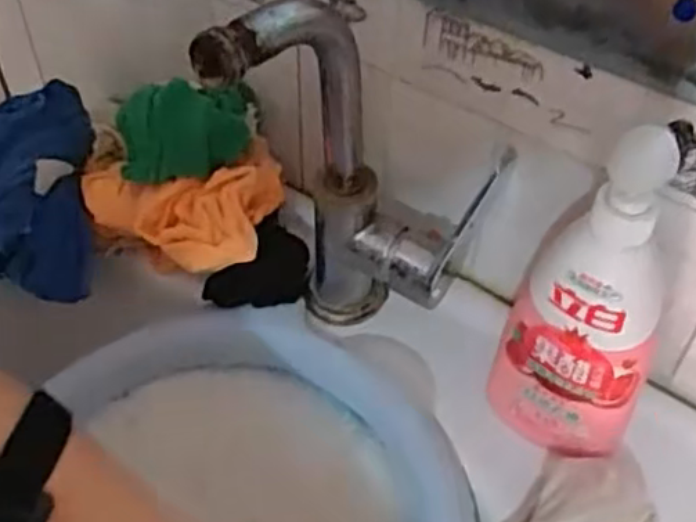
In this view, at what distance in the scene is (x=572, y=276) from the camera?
418 millimetres

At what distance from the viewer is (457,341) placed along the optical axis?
0.565 metres

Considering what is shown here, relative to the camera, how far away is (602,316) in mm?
422

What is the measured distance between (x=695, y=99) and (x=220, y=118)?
28.4 centimetres

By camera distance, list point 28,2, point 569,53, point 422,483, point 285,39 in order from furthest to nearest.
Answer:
point 28,2, point 422,483, point 569,53, point 285,39

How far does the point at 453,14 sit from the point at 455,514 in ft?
0.959

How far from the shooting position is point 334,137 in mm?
477

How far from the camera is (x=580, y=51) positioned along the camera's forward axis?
1.415 feet

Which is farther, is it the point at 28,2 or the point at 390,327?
the point at 28,2

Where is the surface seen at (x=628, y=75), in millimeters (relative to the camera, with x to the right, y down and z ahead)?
(144, -95, 426)

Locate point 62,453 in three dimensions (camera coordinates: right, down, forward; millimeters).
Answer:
(-116, 78, 356)

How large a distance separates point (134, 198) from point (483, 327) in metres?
0.249

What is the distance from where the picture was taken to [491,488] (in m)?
0.514

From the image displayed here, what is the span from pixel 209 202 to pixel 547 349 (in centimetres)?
23.5

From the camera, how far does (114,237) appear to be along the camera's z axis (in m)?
0.606

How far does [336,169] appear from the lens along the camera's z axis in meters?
0.494

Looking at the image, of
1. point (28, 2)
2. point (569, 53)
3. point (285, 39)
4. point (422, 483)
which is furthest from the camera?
point (28, 2)

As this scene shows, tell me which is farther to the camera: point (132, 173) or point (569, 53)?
point (132, 173)

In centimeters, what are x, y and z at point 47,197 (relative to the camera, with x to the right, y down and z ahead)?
(-20.2, -4.3, 58.3)

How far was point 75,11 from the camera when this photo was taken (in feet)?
2.419

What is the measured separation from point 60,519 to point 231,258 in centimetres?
23.3

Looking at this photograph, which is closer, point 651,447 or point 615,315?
point 615,315

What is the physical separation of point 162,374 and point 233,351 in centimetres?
4.8
